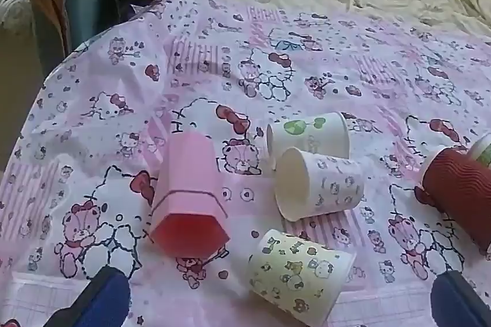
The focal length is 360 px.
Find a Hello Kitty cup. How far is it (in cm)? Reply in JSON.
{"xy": [298, 275], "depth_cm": 24.9}
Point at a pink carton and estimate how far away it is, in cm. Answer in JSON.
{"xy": [188, 217], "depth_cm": 27.7}
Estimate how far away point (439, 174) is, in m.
0.389
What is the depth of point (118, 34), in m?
0.477
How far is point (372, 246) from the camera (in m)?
0.349
